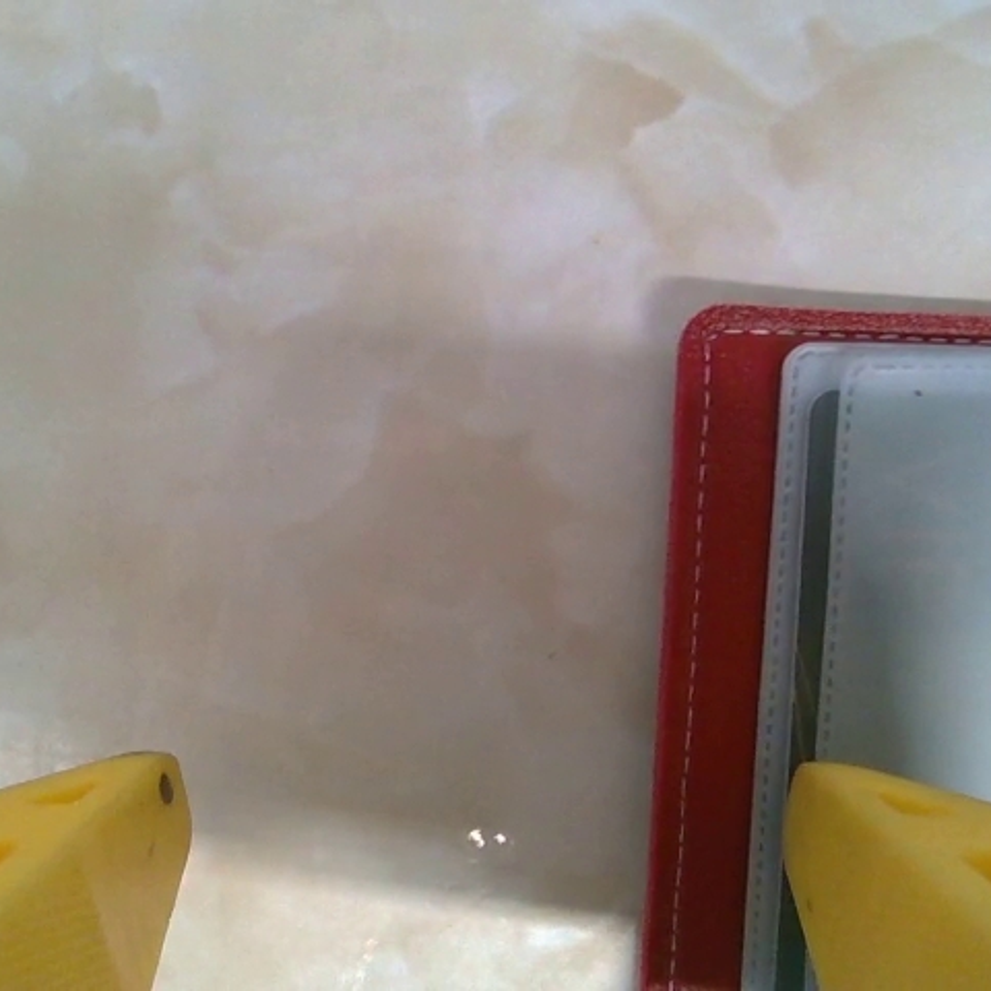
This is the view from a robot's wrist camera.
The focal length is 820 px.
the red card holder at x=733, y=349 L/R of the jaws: Right
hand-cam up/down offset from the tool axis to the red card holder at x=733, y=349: 4.6 centimeters up
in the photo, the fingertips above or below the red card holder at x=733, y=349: Below
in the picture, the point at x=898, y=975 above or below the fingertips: Below
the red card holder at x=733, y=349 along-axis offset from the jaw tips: 2.7 centimeters
